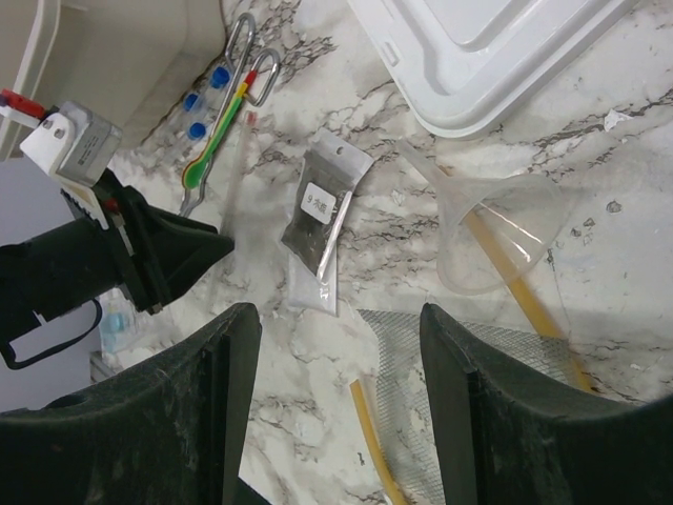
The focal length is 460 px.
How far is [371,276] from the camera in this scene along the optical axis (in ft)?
0.979

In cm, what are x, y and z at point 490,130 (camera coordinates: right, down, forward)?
(7.9, -6.2, 23.1)

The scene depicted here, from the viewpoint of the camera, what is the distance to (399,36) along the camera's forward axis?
25.2 centimetres

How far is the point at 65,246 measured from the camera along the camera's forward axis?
30.4 centimetres

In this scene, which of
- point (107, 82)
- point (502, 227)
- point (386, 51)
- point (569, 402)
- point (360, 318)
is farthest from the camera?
point (107, 82)

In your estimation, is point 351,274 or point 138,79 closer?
point 351,274

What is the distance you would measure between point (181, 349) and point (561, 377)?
6.63 inches

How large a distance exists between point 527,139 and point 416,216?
7.6 cm

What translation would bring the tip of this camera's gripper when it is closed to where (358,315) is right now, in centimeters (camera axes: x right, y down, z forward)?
(1.4, 2.3, 16.2)

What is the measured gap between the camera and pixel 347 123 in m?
0.306

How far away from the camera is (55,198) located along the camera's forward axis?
28.72 inches

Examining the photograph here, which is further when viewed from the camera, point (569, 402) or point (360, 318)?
point (360, 318)

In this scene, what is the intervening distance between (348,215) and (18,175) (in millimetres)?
623

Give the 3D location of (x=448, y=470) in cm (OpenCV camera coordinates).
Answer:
(2.6, 5.1, 10.4)

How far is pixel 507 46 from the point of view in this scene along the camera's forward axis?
0.206 m

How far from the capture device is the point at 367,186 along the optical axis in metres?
0.297

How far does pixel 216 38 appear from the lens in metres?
0.400

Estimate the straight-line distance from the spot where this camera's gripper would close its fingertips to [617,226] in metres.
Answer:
0.131

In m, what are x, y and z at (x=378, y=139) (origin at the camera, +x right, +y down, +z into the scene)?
(0.026, -0.071, 0.287)

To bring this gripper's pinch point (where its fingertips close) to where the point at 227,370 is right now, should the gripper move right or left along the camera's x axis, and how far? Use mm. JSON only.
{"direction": "left", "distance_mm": 27}

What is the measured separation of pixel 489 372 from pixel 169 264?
314mm

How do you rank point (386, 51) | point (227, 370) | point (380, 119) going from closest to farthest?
point (227, 370) < point (386, 51) < point (380, 119)

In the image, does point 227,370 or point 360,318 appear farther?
point 360,318

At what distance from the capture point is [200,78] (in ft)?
1.480

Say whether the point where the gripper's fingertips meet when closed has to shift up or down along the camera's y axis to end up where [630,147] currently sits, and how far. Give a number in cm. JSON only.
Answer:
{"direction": "up", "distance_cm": 6.4}

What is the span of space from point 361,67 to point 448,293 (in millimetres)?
155
